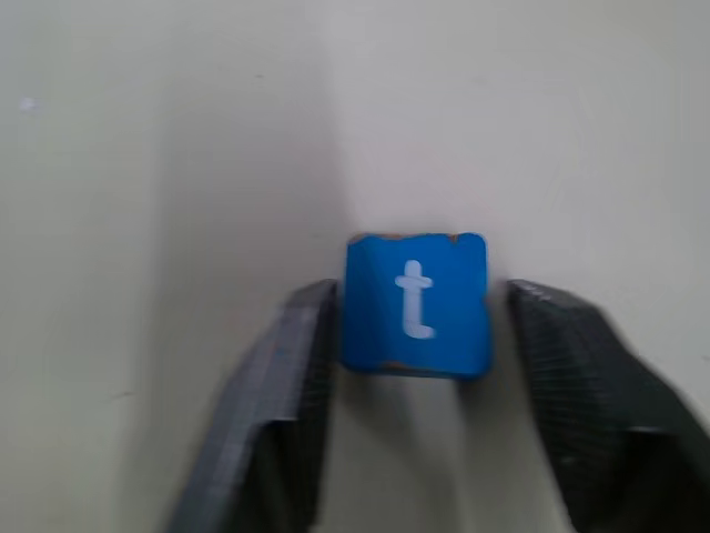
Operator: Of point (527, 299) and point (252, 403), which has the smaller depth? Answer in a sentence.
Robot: Between point (527, 299) and point (252, 403), the one more in the foreground is point (252, 403).
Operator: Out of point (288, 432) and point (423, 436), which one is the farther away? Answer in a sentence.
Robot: Of the pair point (288, 432) and point (423, 436), the one farther out is point (423, 436).
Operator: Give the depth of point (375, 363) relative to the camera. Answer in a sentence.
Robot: The scene depth at point (375, 363) is 96 millimetres.
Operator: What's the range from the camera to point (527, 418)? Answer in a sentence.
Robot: From the look of it, point (527, 418) is 93 millimetres from the camera.
